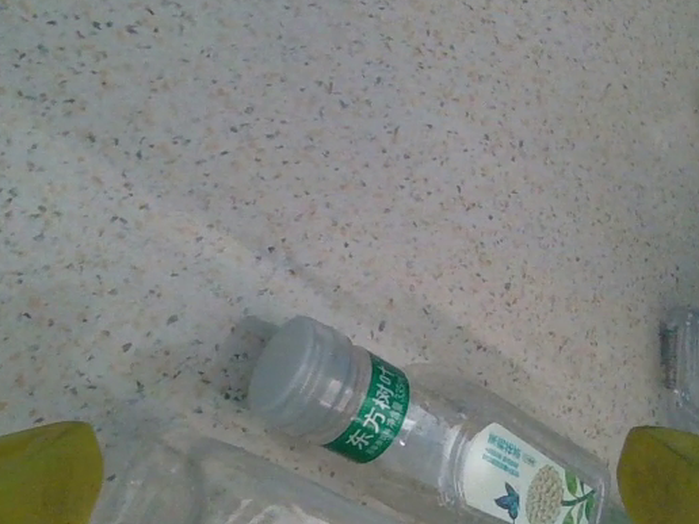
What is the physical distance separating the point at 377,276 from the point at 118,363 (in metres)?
0.12

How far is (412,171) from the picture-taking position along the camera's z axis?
0.27 meters

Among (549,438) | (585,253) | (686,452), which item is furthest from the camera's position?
(585,253)

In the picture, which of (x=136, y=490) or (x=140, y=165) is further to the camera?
(x=140, y=165)

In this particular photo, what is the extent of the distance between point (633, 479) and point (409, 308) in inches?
6.69

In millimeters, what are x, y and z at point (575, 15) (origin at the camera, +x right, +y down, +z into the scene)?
(148, -162, 342)

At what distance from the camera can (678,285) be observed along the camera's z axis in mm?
375

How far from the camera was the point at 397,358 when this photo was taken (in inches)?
9.90

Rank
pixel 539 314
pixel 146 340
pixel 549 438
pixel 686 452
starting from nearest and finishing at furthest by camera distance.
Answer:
pixel 686 452 < pixel 146 340 < pixel 549 438 < pixel 539 314

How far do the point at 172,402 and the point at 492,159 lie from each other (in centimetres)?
20.6

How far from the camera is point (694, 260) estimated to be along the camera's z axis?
38.8 centimetres

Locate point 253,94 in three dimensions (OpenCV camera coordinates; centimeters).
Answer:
(-4.1, -7.2, 22.7)

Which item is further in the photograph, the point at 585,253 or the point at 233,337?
the point at 585,253

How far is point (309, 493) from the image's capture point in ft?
0.45

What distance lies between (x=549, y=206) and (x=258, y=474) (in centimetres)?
24.6

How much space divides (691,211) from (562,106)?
0.15 metres

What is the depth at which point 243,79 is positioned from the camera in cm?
22.5

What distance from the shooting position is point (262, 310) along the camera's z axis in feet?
0.72

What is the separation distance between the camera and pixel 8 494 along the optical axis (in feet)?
0.23

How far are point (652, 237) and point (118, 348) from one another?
0.34 m

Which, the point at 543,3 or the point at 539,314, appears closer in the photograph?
the point at 539,314

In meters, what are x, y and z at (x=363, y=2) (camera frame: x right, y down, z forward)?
(0.007, -0.129, 0.259)

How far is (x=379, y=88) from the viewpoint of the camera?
0.26 m
